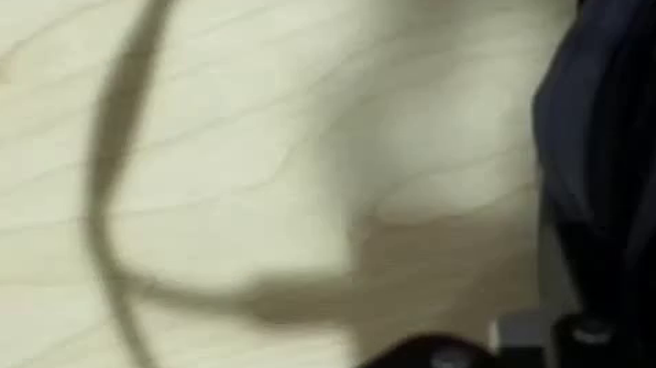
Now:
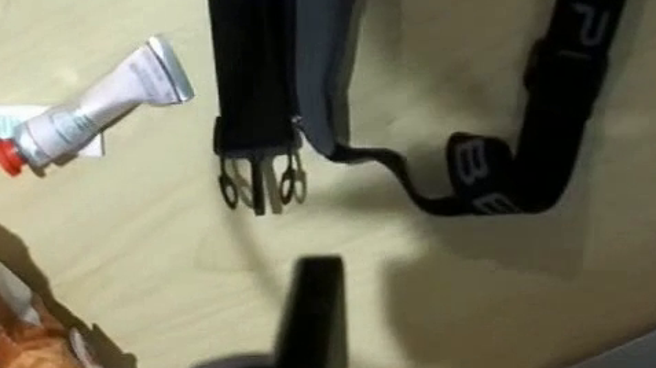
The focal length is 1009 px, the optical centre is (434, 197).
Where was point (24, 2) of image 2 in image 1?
[176, 289]
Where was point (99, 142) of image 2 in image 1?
out of view
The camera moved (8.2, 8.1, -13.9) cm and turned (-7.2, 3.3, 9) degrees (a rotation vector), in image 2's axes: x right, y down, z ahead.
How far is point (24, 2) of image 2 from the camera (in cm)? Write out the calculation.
Match in image 1: (176, 289)
Lens distortion: small
With the camera's turn undone = (176, 289) rotated by (7.2, -3.3, -9) degrees = (123, 207)
Parallax in y = 207 - 2 = 205 px
Pixels from centre = 207 - 197 = 10 px
Depth = (focal length * move down - pixels from centre * move ahead) / parallax = (1009 * 8.1 - 10 * (-13.9)) / 205 = (8172.9 - (-139)) / 205 = 8311.9 / 205 = 40.5 cm
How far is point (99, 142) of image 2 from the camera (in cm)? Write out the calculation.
Match in image 1: out of view, so can't triangulate
Depth ~ 42.9 cm
